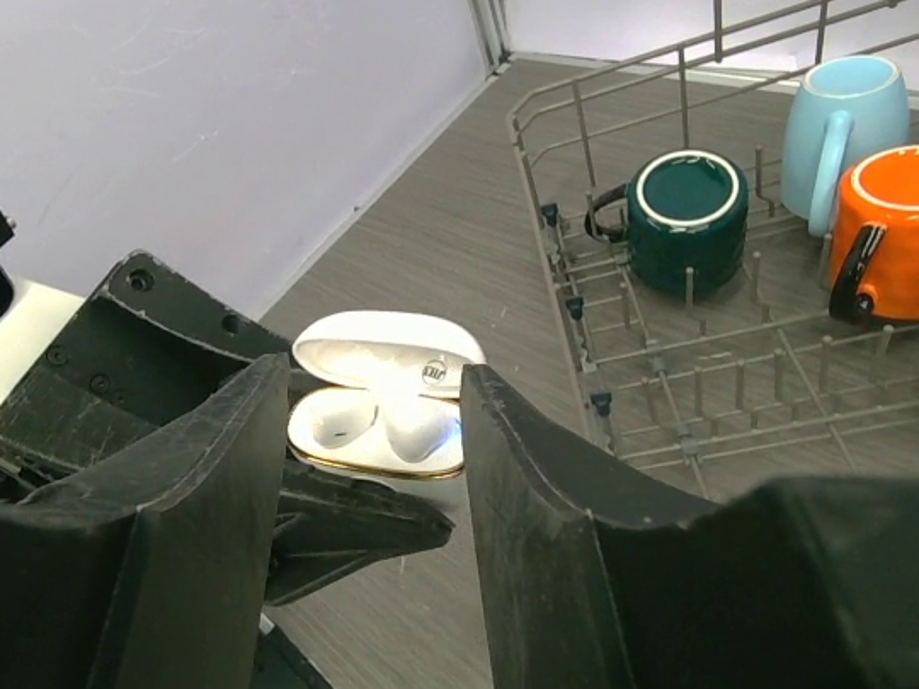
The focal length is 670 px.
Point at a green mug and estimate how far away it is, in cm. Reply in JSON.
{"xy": [684, 199], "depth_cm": 47.8}
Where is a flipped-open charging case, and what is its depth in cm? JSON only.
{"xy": [390, 363], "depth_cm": 16.9}
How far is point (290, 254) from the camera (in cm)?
83.6
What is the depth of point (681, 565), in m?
0.046
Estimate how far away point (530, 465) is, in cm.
8.7
